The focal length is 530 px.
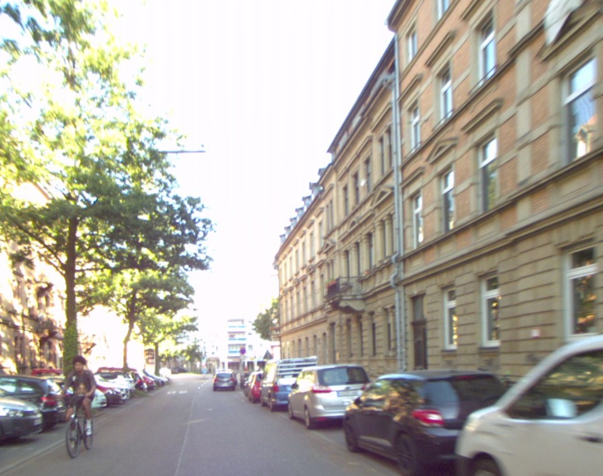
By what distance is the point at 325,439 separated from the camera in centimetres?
1182

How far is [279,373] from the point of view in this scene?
18.2 meters

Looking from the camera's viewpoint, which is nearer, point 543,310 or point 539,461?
point 539,461

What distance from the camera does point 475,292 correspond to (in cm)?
1643

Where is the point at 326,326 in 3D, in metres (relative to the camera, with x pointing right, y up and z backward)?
(1.45, -5.75, -34.45)

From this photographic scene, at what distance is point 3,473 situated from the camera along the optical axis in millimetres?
7879

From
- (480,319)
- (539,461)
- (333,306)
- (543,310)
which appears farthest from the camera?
(333,306)

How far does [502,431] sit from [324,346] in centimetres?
3073

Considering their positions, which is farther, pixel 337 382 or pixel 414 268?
pixel 414 268

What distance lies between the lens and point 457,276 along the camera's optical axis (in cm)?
1753

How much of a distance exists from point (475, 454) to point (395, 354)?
1764 cm

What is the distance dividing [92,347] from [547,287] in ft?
161

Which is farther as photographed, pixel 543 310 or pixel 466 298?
pixel 466 298

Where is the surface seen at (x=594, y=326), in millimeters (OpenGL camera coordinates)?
(6154, -2028, -12294)

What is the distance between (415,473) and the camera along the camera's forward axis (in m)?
6.68

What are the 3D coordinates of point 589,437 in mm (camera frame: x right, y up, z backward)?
(1984, -1403, -3790)

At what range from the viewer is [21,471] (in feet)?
26.8

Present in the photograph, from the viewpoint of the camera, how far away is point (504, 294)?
14908 mm

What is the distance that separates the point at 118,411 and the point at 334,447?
1407cm

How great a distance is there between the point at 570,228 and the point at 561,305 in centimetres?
162

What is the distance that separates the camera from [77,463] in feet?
29.1

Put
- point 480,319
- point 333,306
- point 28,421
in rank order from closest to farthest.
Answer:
point 28,421, point 480,319, point 333,306

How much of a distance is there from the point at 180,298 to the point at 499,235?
81.1 feet
